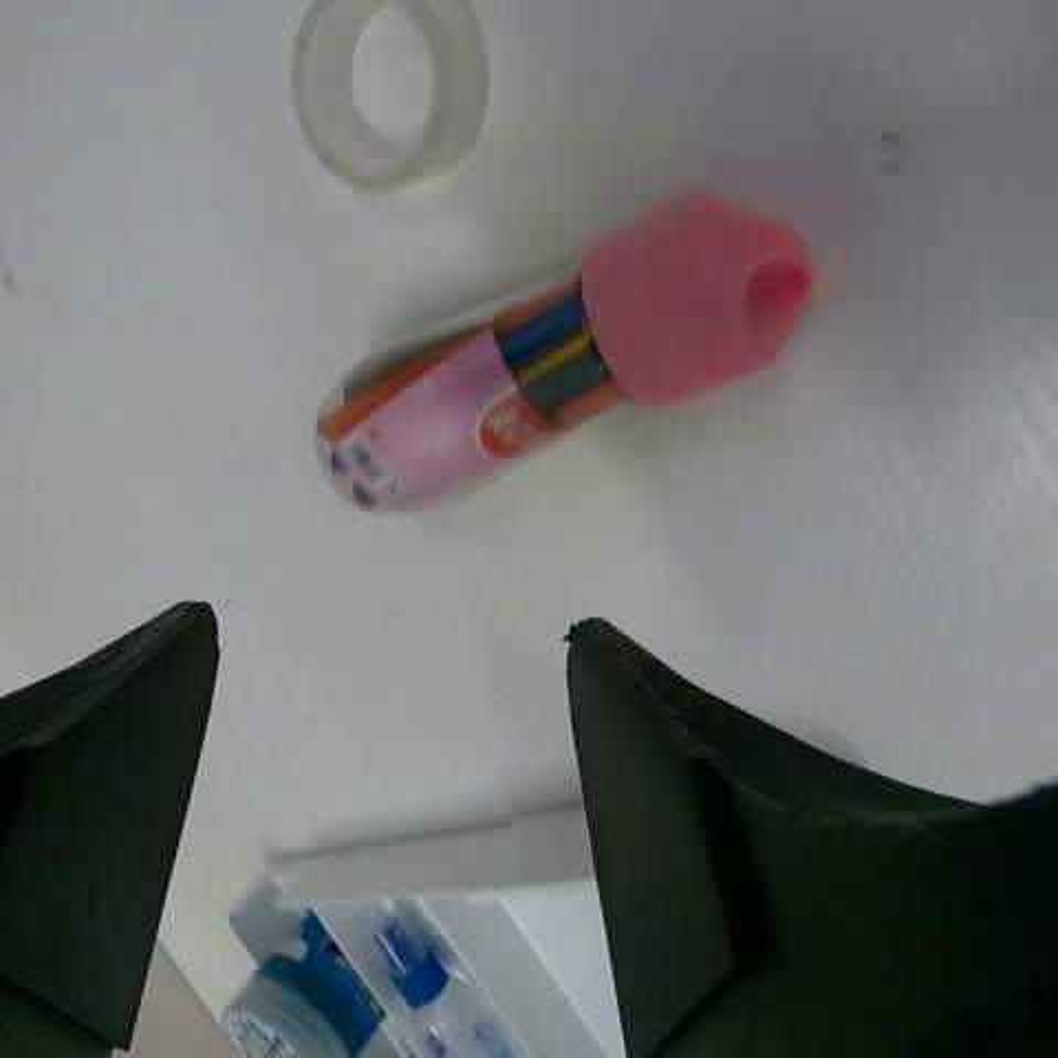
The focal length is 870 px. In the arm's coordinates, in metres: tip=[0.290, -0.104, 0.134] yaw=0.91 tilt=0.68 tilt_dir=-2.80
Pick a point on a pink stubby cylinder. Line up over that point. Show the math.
Pink stubby cylinder: at (567, 364)
Where the gripper would land: (655, 412)
Error right in the image ≈ -0.009 m
Error up in the image ≈ 0.022 m
Image right, in the arm's axes = (cos(yaw), sin(yaw)) = (cos(0.91), sin(0.91)) = (0.614, 0.790)
Image up, in the arm's axes = (-sin(yaw), cos(yaw)) = (-0.790, 0.614)
Move = error right * image right + error up * image up = -0.009 * (0.614, 0.790) + 0.022 * (-0.790, 0.614) = (-0.023, 0.006) m
New position = tip + move = (0.290, -0.104) + (-0.023, 0.006) = (0.267, -0.098) m
Length of the move = sqrt((-0.023)^2 + 0.006^2) = 0.024 m
Lined up before moving (within 0.02 m)? 0.024 >= 0.02, so no
